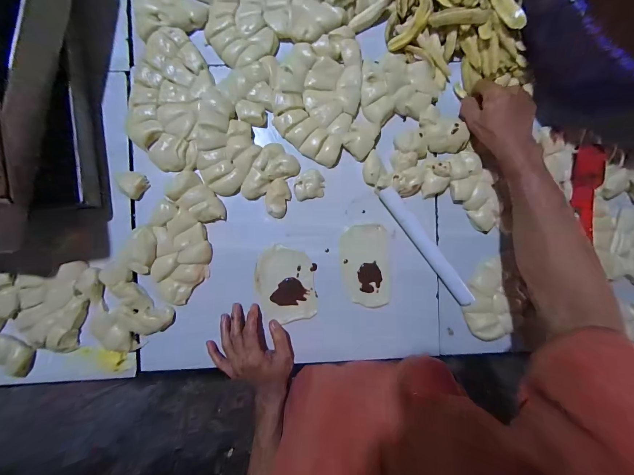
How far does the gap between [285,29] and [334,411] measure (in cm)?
55.6

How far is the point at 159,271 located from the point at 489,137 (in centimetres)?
54.3

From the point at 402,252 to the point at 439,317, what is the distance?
5.13 inches

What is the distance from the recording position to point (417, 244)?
0.448 m

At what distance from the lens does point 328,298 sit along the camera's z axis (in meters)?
0.450

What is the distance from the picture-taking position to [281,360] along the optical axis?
423 mm

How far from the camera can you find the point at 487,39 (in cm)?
40.5

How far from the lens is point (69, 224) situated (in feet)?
1.418

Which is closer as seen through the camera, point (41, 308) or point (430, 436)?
point (430, 436)

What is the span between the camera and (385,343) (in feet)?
1.492

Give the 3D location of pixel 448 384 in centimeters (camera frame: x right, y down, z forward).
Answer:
(17.0, 19.0, 34.6)

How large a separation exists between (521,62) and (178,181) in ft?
1.891

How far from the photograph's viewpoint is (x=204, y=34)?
0.433m

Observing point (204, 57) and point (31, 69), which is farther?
point (204, 57)

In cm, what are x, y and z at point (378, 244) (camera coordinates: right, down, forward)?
(10.4, 1.3, 44.9)

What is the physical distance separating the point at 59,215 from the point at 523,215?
2.202 feet

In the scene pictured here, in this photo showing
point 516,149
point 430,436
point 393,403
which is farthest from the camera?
point 516,149

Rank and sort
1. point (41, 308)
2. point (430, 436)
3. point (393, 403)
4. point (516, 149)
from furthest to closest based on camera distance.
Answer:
point (41, 308) > point (516, 149) > point (393, 403) > point (430, 436)

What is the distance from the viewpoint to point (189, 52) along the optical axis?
16.82 inches

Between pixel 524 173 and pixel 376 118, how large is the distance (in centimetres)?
22.3

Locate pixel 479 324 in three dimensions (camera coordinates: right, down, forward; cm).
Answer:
(27.7, 14.7, 45.4)

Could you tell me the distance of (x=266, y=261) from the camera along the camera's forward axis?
439 mm

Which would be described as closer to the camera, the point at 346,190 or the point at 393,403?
the point at 393,403
